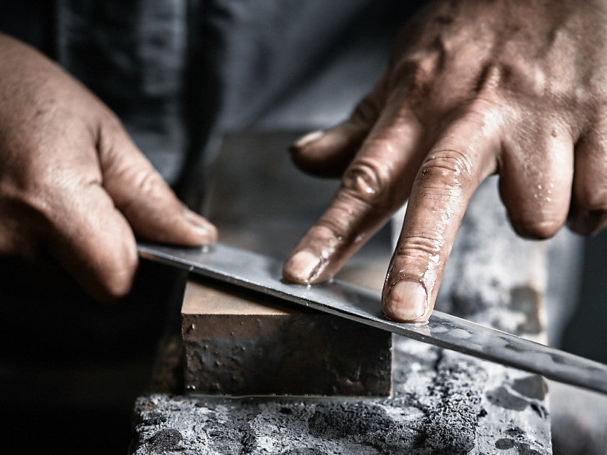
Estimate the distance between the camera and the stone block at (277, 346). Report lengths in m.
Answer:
0.285 m
